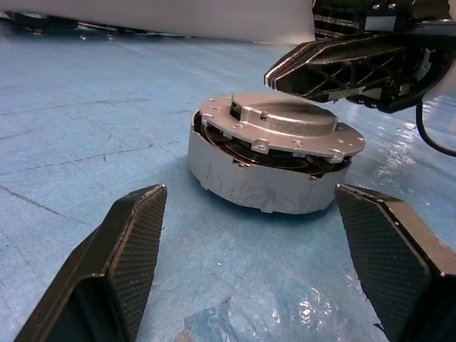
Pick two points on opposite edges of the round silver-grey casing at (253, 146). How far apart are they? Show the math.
Physical size ≈ 8.3 cm
Opposite edges: (190, 128), (345, 173)
Size in pixels = sqrt((345 - 190)^2 + (173 - 128)^2) = 161 px
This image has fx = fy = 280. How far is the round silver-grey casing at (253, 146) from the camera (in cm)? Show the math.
Distance from the camera = focal length * physical size / size in pixels = 280 * 8.3 / 161 = 14.4 cm
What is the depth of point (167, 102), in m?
0.274
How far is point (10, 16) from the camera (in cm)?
43.5
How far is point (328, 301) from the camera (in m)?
0.111
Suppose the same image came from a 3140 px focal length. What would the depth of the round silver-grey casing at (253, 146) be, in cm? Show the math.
Distance from the camera = focal length * physical size / size in pixels = 3140 * 8.3 / 161 = 161.9 cm
